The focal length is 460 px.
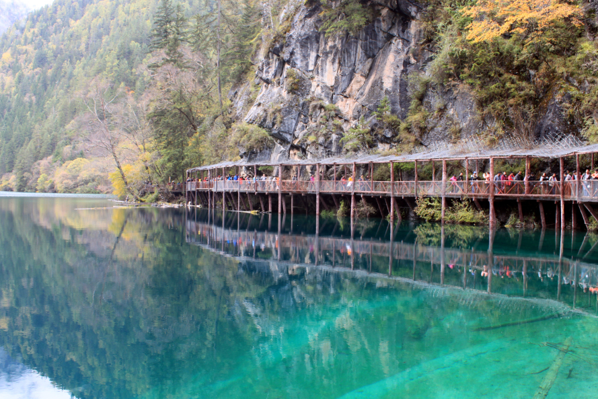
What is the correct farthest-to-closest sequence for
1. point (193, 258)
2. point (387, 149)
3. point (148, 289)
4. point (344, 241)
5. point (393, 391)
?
1. point (387, 149)
2. point (344, 241)
3. point (193, 258)
4. point (148, 289)
5. point (393, 391)

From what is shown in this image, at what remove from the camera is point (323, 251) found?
833 inches

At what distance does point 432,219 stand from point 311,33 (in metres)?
21.4

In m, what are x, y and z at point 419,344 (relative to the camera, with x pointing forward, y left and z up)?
(9.57, -2.49, -3.01)

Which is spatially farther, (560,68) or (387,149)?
(387,149)

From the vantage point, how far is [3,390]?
8.10 meters

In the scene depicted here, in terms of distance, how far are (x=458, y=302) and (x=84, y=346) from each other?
9.31 m

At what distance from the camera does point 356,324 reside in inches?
433

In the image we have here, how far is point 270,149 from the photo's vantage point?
4345cm

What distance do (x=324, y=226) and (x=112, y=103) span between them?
48.0 meters

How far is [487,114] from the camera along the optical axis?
31.3m

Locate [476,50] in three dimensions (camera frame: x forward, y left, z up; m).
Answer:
(31.55, -12.12, 10.20)

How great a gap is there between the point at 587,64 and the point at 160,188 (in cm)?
4524

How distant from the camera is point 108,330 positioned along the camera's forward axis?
35.6 ft

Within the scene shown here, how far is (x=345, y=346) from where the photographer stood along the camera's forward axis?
9.65 metres

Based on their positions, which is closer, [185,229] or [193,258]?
[193,258]

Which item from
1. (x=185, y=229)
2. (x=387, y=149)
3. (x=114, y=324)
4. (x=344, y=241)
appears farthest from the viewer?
(x=387, y=149)

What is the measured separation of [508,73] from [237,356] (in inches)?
1116

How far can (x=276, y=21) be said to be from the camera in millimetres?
49684

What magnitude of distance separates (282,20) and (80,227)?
2906 centimetres

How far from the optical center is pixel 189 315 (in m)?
11.9

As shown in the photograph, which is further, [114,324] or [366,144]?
[366,144]

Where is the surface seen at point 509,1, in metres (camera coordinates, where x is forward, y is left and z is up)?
(29.15, -13.28, 12.52)
